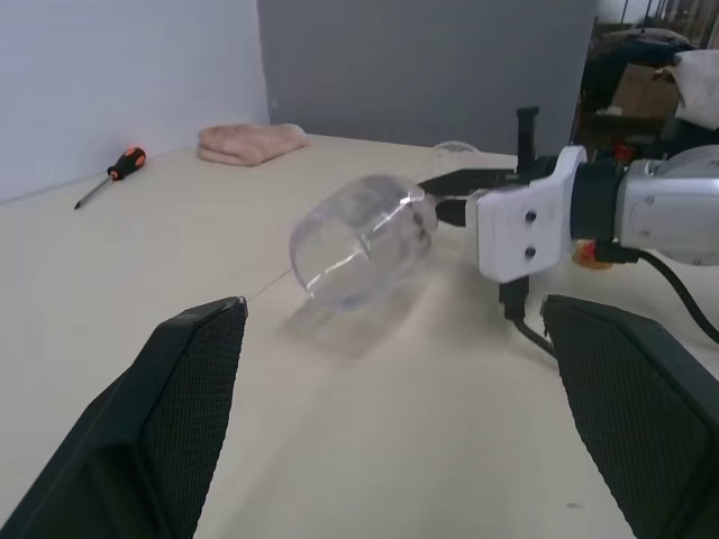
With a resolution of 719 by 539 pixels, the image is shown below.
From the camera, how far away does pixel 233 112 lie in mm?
849

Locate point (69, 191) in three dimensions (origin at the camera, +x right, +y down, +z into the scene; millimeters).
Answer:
(-386, -105, 579)

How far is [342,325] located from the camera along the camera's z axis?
313mm

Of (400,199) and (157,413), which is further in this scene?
(400,199)

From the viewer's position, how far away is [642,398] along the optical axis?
69 mm

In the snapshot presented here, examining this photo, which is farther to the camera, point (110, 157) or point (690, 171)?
point (110, 157)

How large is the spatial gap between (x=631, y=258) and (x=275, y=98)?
808 millimetres

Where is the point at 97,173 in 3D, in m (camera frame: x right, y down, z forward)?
(-0.380, -0.140, 0.632)

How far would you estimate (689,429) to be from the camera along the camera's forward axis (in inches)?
2.39

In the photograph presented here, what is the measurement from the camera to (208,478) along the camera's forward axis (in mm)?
78

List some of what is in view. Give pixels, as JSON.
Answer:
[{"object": "clear stemmed wine glass", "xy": [362, 239]}]

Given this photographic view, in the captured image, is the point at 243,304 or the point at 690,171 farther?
the point at 690,171

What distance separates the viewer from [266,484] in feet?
0.683

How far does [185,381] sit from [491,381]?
22.2 cm

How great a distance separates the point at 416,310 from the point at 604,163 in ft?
0.500

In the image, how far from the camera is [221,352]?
0.088 m

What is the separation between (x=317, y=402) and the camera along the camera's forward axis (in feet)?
0.828

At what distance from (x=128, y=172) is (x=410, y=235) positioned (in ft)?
1.721
